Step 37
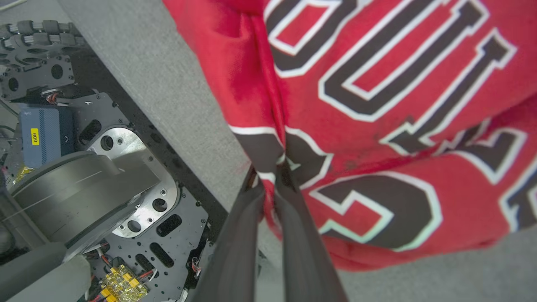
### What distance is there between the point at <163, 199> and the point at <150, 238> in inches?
3.8

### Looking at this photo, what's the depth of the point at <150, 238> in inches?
15.6

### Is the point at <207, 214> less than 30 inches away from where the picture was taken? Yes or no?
yes

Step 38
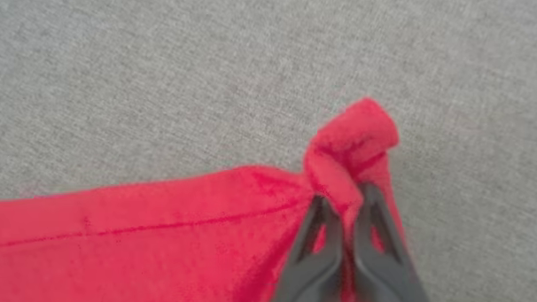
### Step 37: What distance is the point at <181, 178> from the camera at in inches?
14.8

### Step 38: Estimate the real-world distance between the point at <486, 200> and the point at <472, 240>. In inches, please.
0.7

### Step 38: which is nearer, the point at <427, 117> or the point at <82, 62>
point at <427, 117>

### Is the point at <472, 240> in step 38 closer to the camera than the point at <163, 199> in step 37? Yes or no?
yes

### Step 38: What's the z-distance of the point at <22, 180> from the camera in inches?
7.9

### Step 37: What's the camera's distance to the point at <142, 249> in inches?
15.8

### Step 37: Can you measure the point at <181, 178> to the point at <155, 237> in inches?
5.3

